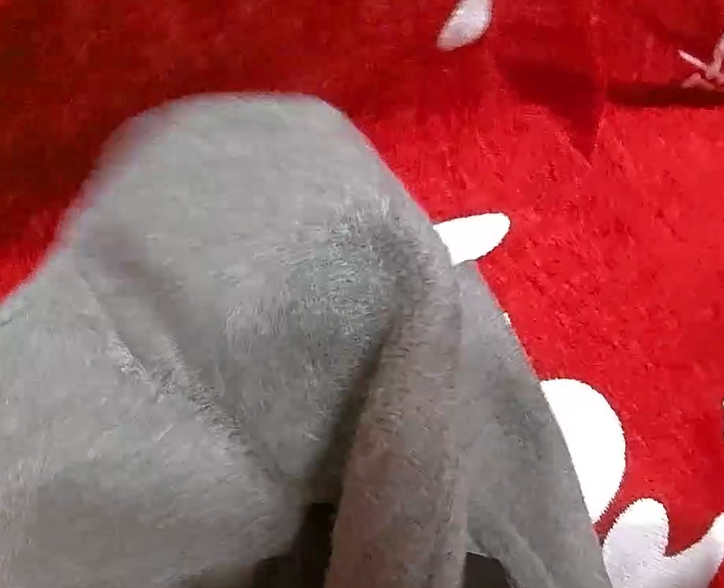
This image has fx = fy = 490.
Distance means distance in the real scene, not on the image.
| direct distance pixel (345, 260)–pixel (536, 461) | 8.3 cm |
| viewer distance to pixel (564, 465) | 13.9 cm |
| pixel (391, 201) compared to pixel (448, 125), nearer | Pixel (391, 201) |
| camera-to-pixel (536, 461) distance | 13.5 cm |
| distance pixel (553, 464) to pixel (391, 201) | 9.3 cm |
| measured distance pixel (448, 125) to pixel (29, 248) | 17.0 cm |
